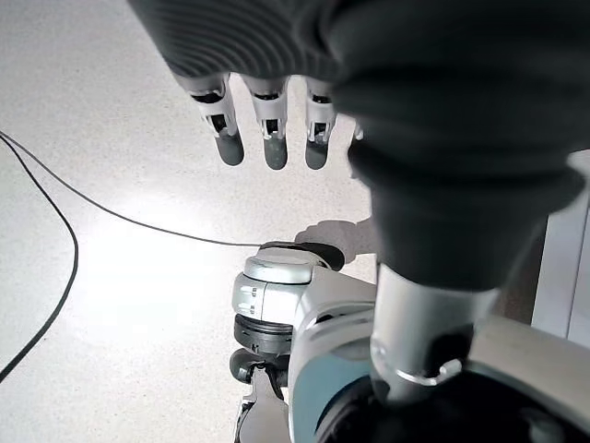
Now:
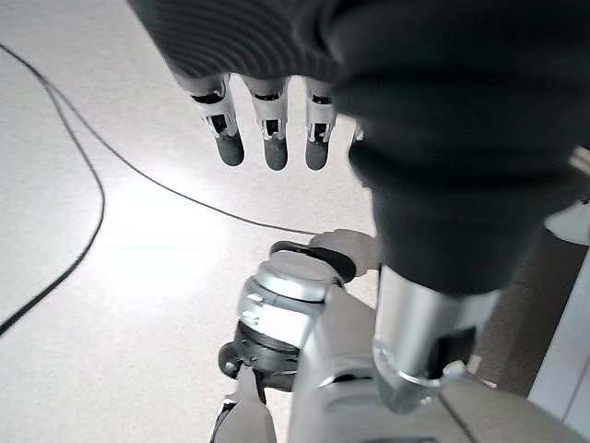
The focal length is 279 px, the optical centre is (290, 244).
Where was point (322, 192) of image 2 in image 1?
[296, 189]
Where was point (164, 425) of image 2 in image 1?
out of view
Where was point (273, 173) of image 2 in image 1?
[246, 181]
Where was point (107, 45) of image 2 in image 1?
[60, 89]
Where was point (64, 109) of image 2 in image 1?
[26, 159]
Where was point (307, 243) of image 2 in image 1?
[293, 239]
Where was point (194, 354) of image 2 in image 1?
[204, 370]
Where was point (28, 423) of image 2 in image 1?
out of view
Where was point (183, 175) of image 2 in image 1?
[160, 199]
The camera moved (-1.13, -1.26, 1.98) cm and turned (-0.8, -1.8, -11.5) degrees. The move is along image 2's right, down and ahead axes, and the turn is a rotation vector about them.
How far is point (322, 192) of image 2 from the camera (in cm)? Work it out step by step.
Match in image 1: (296, 189)
Lens distortion: small
With the camera's turn undone = (296, 189) rotated by (0.8, 1.8, 11.5) degrees = (316, 188)
Parallax in x = 316 - 322 = -6 px, too small to triangulate
Depth by eye ~ 60.9 cm
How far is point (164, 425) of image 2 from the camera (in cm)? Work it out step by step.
Match in image 1: out of view, so can't triangulate
Depth by eye ~ 63.6 cm
